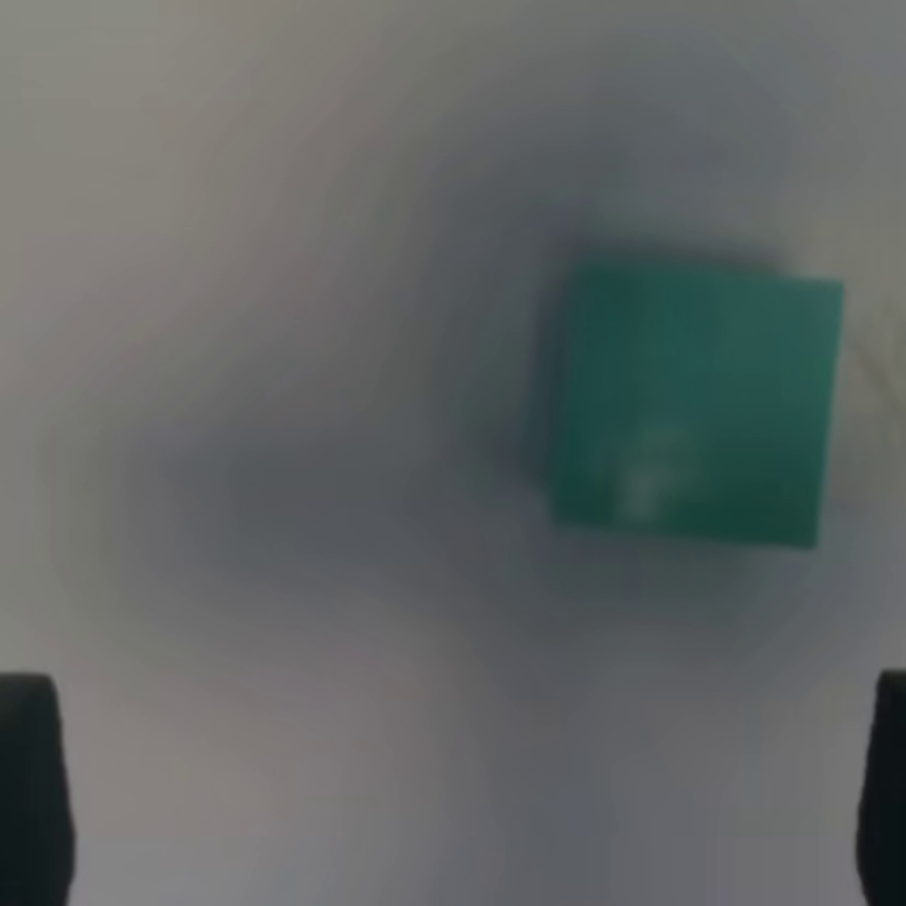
Q: In the direction the gripper is pointing, how far off is the matte teal cube at x=692, y=423?
A: 3.0 inches
Q: Need to know: does aligning with the matte teal cube at x=692, y=423 require a leftward move of the jaws?
A: no
